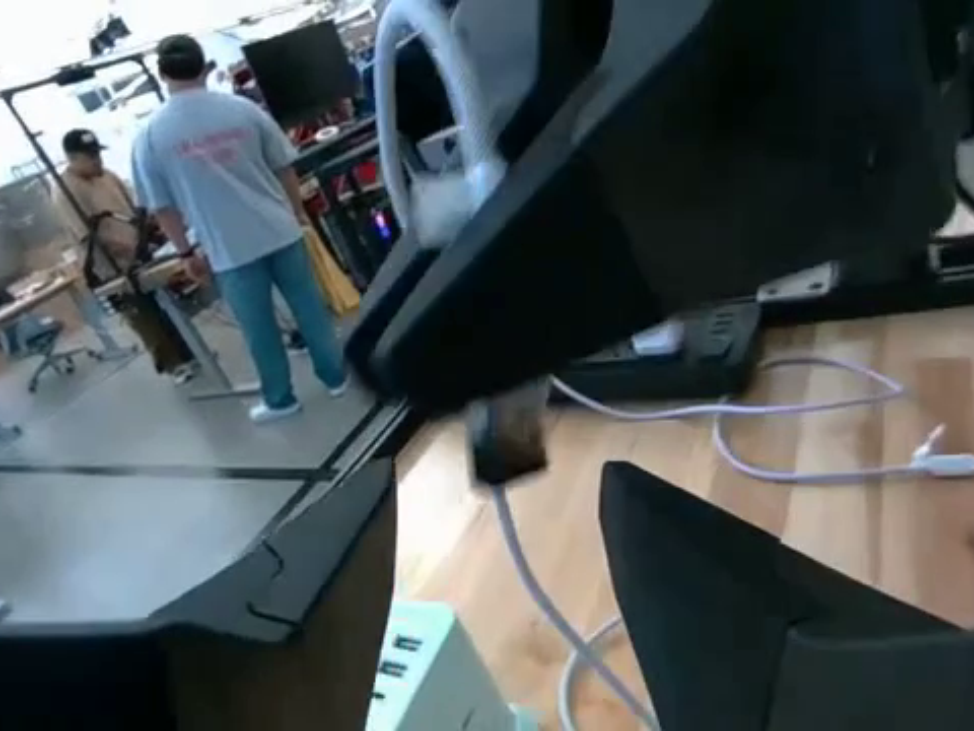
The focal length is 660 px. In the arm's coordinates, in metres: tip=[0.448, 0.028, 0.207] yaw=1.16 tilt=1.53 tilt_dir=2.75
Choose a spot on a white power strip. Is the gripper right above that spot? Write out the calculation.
White power strip: pixel (433, 689)
Where the gripper would land: (505, 485)
Gap right in the picture ≈ -0.071 m
Gap up in the picture ≈ 0.092 m (as if seen from straight overhead; perspective puts the point's pixel below the landing spot)
Picture right, in the arm's axes = (cos(yaw), sin(yaw)) = (cos(1.16), sin(1.16)) = (0.399, 0.917)
Picture up, in the arm's axes = (-sin(yaw), cos(yaw)) = (-0.917, 0.399)
Move = gap right × picture right + gap up × picture up = -0.071 × (0.399, 0.917) + 0.092 × (-0.917, 0.399) = (-0.113, -0.028) m
Goal = tip + move = (0.448, 0.028) + (-0.113, -0.028) = (0.335, 0.000) m
Length of the move = √((-0.113)² + (-0.028)²) = 0.116 m
Lined up (within 0.02 m)? 0.116 ≥ 0.02, so no
